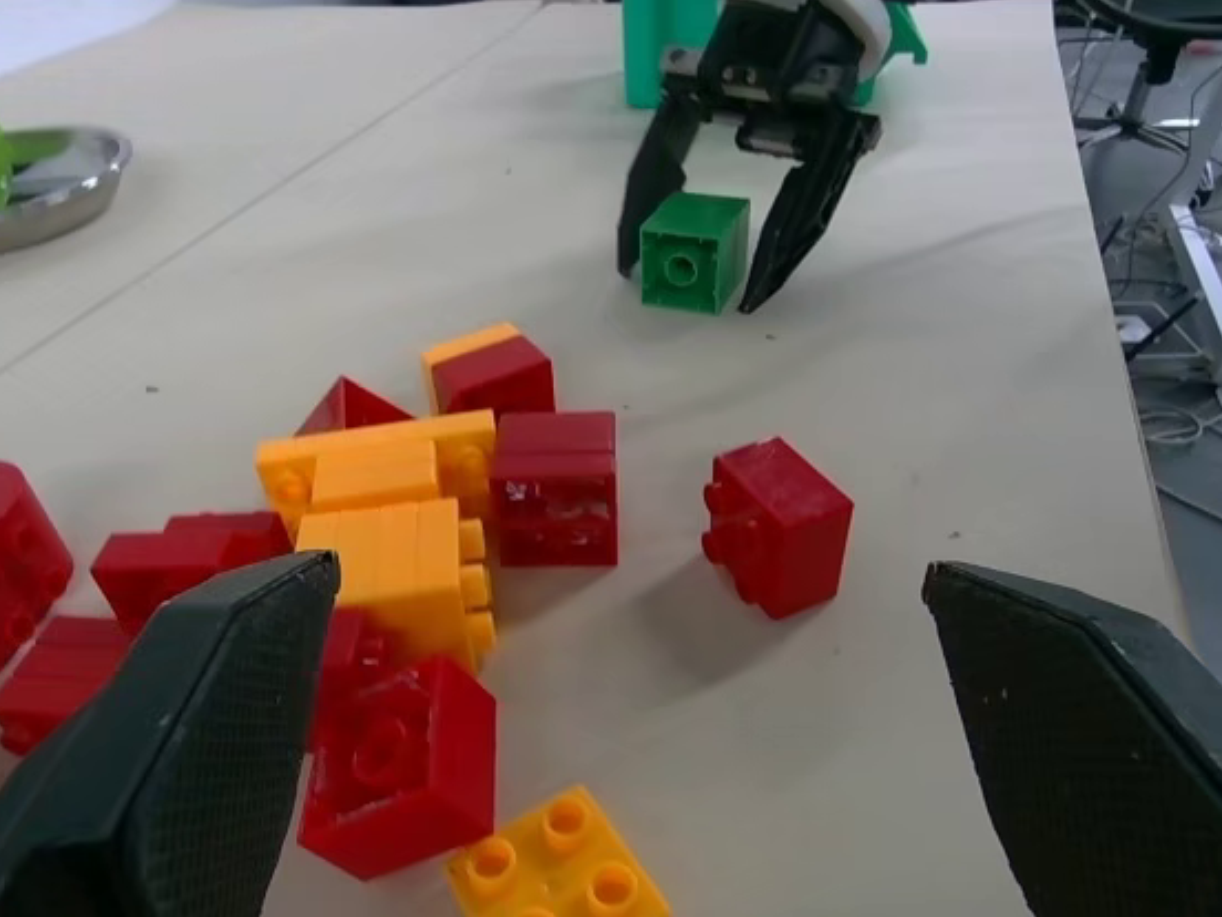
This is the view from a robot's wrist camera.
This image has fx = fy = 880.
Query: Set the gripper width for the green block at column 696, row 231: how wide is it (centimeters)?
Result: 4 cm
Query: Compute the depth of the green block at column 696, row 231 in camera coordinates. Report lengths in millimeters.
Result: 318 mm
